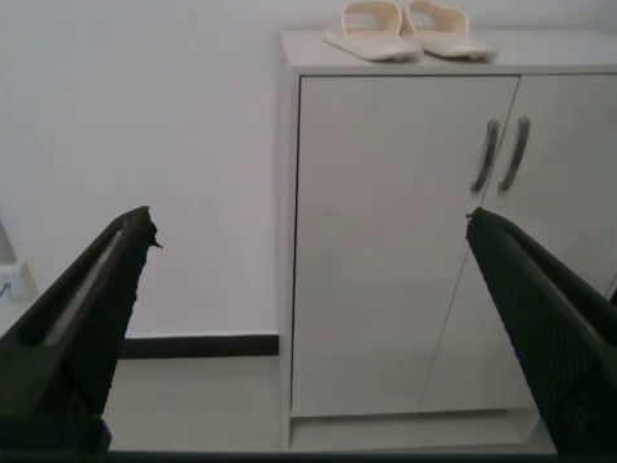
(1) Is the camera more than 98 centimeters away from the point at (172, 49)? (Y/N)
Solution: N.
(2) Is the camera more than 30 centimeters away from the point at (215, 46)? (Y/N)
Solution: Y.
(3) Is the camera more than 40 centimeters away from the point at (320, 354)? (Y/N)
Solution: Y.
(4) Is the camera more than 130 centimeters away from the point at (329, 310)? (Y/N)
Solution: N.
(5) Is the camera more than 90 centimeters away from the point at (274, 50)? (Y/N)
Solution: N.
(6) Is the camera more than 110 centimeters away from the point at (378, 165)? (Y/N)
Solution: N.
